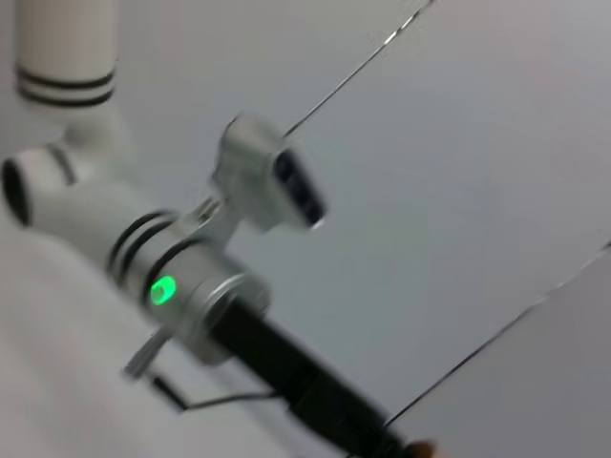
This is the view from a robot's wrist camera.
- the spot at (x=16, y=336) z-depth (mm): 508
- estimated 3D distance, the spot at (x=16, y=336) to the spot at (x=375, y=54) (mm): 491
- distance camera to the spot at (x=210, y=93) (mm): 700
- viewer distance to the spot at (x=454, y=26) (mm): 698
